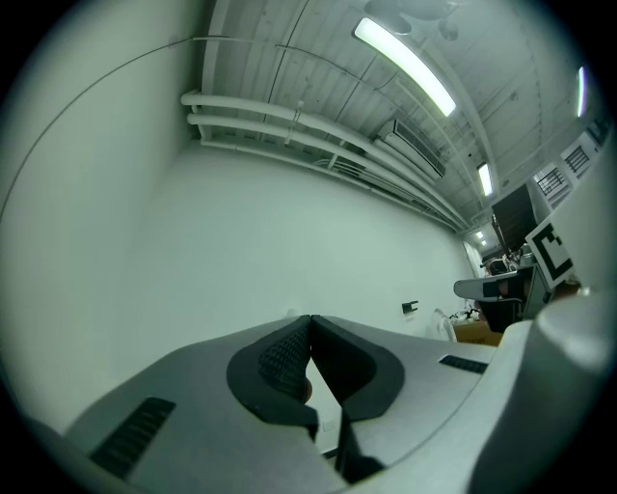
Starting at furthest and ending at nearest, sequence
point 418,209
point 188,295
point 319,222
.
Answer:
point 418,209 > point 319,222 > point 188,295

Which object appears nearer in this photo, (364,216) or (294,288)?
(294,288)

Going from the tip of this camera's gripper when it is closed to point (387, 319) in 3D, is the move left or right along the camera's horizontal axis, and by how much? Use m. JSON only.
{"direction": "right", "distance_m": 0.700}

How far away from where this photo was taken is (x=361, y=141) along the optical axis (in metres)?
1.306

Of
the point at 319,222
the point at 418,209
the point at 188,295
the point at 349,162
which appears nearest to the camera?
the point at 188,295

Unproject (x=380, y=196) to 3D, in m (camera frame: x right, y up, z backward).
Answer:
(1.096, 0.750, -2.049)

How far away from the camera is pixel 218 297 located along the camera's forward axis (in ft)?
2.494

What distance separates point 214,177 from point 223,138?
2.620ft

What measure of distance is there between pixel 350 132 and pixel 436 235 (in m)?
2.682

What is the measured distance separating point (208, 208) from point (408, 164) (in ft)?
7.806

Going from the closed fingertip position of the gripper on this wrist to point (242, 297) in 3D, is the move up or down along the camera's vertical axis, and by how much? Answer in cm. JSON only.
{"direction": "down", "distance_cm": 26.9}

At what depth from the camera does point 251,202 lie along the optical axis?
3.722 ft

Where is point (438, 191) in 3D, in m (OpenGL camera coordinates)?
(2.469, 1.026, -2.153)

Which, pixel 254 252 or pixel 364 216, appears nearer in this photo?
pixel 254 252

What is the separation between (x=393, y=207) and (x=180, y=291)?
8.743 feet

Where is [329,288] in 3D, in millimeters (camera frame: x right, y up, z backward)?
(152, -332, -1065)

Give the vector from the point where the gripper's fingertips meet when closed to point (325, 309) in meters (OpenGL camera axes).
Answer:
(0.108, -0.404, -0.872)

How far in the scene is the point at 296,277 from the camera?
39.66 inches

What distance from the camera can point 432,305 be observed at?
150.1 cm

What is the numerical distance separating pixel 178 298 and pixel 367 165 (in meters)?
2.150

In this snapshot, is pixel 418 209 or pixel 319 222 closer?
pixel 319 222

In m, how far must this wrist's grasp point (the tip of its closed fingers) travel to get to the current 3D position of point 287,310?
0.872

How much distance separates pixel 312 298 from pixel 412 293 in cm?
124.6

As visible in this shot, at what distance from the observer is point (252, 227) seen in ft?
3.427

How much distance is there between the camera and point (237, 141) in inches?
57.95

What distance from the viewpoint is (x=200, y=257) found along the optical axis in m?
0.811

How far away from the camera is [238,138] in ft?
4.918
